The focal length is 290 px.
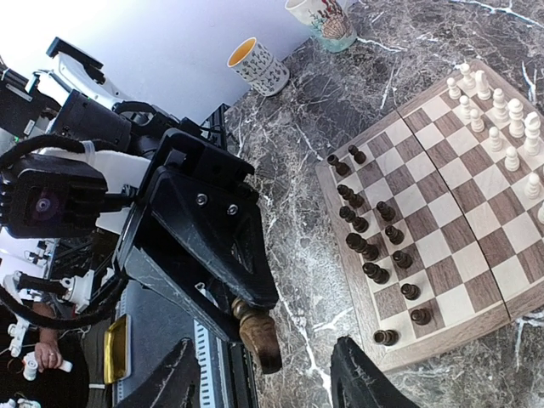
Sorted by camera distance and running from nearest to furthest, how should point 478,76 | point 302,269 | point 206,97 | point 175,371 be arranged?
point 175,371 → point 478,76 → point 302,269 → point 206,97

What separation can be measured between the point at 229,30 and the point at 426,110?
547 mm

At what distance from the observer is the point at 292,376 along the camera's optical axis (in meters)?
0.320

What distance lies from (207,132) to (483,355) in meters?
0.745

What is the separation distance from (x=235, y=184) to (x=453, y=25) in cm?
47.2

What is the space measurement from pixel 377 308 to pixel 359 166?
18.0cm

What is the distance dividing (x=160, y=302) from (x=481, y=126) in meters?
0.654

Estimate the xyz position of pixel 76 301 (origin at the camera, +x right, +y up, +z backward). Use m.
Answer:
(-0.721, -0.372, -0.923)

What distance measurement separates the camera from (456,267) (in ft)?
0.741

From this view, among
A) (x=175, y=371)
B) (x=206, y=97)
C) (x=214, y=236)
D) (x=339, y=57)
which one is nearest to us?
(x=175, y=371)

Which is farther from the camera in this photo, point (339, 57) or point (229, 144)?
point (229, 144)

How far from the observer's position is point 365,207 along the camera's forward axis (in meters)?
0.327

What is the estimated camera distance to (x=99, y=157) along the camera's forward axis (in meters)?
0.137

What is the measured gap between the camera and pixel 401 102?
1.237 feet

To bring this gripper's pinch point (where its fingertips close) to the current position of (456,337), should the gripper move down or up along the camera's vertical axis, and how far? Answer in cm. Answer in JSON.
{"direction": "down", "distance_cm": 6.4}

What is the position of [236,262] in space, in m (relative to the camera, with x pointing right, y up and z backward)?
(-0.012, -0.025, -0.125)

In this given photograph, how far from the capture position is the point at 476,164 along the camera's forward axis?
246 mm

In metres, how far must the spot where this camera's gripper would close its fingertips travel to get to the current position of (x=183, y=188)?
0.087

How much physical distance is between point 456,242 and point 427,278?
0.147ft

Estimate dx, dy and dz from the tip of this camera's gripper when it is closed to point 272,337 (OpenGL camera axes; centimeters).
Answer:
(0.3, 0.2, -0.9)

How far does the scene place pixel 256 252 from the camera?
0.464 feet

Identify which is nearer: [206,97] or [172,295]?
[172,295]

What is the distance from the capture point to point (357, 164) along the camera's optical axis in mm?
360

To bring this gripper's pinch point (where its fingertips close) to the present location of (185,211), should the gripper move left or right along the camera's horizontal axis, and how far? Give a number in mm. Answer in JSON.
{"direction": "left", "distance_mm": 37}

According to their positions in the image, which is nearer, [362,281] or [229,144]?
[362,281]

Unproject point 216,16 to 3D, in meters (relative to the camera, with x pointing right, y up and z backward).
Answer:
(-0.117, 0.463, -0.610)

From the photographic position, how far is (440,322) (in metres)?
0.216
